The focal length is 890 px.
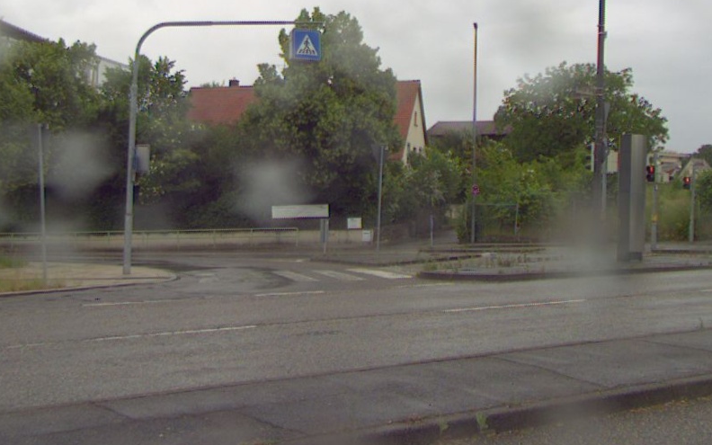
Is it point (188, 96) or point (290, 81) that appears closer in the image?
point (290, 81)

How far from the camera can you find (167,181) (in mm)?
46496

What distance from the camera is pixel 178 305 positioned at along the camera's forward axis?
11723 millimetres

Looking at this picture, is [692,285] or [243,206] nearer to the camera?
[692,285]

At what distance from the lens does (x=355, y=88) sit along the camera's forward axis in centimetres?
4319

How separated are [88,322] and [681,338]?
6.07 metres

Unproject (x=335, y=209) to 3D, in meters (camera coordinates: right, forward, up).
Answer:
(-1.12, 45.34, 0.64)

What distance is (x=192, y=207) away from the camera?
1848 inches

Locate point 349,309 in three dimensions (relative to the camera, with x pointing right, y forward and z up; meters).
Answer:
(-0.12, 11.27, -1.05)

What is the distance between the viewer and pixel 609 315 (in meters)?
11.5

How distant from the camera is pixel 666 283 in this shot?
1574cm

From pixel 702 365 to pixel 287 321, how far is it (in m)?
4.53

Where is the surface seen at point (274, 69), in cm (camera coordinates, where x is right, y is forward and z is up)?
(-422, 4474, 749)

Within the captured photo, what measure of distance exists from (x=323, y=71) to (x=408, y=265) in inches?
1151

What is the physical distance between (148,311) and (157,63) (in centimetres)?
5753

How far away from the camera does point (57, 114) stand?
47.3 m

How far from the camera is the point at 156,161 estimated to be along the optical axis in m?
45.1

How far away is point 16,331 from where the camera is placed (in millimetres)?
9140

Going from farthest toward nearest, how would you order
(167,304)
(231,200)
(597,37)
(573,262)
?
1. (231,200)
2. (597,37)
3. (573,262)
4. (167,304)

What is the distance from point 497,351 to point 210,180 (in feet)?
135

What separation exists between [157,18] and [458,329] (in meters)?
15.4

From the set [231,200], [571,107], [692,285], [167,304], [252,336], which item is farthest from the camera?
[571,107]
